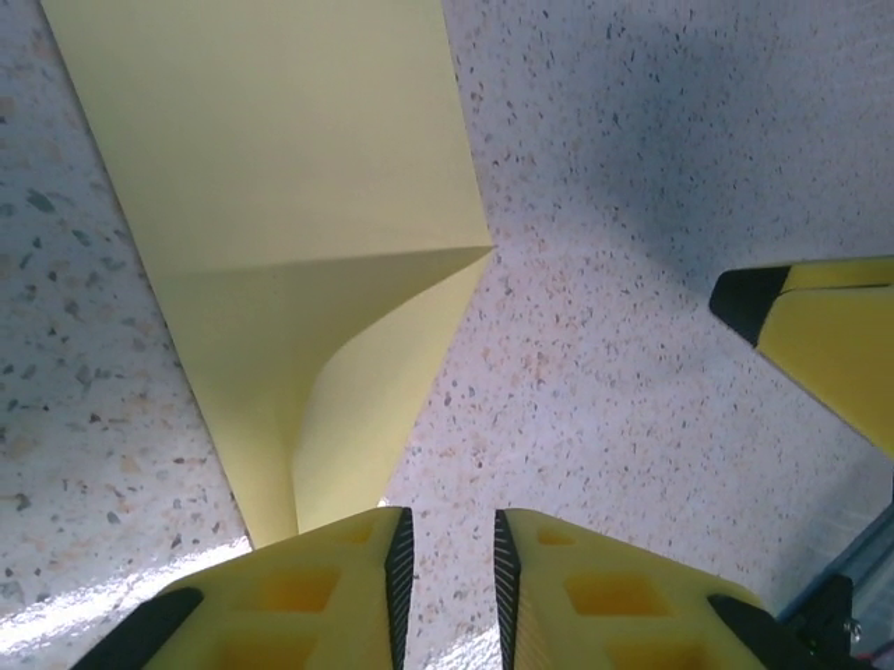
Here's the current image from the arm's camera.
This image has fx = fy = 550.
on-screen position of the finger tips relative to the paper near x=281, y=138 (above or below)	Below.
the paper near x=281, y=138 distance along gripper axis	75 millimetres.
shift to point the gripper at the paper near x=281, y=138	Left by 44 millimetres; up by 55 millimetres.
